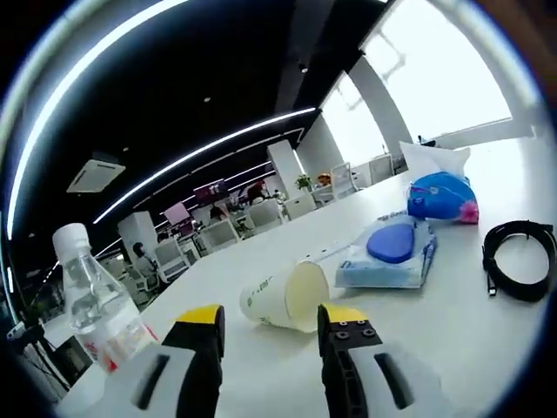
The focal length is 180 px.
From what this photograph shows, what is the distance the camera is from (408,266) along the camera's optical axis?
0.16 m

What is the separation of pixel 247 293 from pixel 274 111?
4.91 meters

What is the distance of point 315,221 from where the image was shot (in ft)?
2.26

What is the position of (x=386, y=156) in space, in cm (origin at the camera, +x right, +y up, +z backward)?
(157.9, 91.8, -212.3)

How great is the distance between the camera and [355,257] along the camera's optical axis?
23.0cm

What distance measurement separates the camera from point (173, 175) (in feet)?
15.39

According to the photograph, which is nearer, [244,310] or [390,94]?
[244,310]

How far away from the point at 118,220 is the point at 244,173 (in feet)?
14.10

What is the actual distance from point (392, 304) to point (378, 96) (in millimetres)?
3639

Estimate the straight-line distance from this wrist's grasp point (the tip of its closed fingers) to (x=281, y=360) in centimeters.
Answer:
8.4

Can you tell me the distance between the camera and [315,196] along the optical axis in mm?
3343

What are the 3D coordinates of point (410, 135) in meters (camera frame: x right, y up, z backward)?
(2.185, 1.388, -2.113)

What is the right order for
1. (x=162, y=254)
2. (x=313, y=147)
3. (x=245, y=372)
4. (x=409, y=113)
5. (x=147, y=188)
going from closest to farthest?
1. (x=245, y=372)
2. (x=409, y=113)
3. (x=162, y=254)
4. (x=147, y=188)
5. (x=313, y=147)

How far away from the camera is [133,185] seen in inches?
142.30

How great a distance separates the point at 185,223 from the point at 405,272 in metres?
4.60

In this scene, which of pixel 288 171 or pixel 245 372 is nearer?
pixel 245 372

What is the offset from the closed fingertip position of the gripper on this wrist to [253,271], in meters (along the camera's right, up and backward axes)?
(-0.050, -0.070, -0.303)

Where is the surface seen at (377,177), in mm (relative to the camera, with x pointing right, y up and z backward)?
(1398, 602, -2179)

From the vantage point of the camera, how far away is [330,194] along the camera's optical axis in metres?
2.87

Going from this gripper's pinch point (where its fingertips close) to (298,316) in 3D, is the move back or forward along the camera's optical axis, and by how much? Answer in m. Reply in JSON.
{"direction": "forward", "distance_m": 0.037}

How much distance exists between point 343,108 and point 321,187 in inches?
90.04

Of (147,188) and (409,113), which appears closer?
(409,113)

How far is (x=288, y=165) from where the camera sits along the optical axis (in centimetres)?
532.7

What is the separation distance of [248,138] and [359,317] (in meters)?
5.57

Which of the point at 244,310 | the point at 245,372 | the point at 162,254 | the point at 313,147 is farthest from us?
the point at 313,147

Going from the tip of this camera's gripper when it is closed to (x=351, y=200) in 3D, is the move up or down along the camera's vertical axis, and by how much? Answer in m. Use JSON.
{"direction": "up", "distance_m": 0.143}

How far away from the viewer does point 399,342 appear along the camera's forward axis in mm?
97
